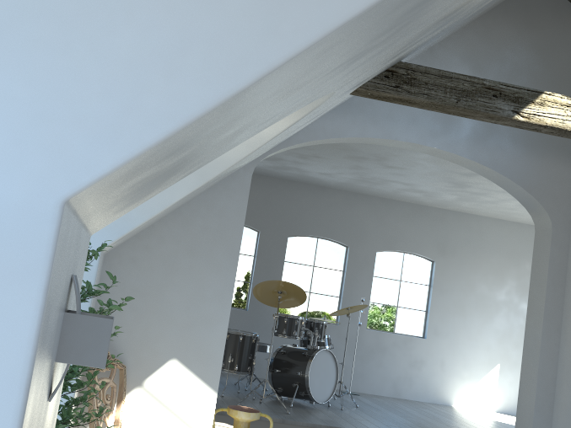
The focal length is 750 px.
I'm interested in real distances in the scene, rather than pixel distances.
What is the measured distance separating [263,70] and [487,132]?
17.3 ft

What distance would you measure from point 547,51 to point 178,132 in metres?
5.84

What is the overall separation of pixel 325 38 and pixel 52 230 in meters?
0.61

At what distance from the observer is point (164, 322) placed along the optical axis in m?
5.65

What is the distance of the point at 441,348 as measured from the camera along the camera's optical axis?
38.1 feet

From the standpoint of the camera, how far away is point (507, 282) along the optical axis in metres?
11.9

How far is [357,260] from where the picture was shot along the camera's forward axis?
11420mm

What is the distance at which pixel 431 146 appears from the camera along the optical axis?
624cm

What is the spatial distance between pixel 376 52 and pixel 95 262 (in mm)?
2445

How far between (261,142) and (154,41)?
9.84 feet

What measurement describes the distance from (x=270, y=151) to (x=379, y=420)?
4137 mm

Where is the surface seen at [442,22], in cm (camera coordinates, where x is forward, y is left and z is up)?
(348, -72, 89)

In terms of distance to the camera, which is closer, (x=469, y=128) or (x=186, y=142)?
(x=186, y=142)

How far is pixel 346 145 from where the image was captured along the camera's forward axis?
823 cm

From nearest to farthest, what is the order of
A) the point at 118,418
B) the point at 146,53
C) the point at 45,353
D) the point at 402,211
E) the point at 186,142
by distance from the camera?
the point at 146,53 < the point at 45,353 < the point at 186,142 < the point at 118,418 < the point at 402,211

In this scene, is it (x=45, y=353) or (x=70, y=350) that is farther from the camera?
(x=70, y=350)

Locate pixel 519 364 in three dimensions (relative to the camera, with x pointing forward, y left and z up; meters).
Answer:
(11.86, -3.59, -2.31)

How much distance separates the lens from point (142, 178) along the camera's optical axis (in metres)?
1.80

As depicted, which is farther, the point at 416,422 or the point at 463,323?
the point at 463,323

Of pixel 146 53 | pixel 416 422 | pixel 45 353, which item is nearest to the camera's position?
pixel 146 53

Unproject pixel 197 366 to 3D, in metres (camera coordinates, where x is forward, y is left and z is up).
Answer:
(5.68, 0.67, -1.16)

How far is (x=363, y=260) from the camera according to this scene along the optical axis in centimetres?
1144

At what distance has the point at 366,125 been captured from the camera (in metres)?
6.13
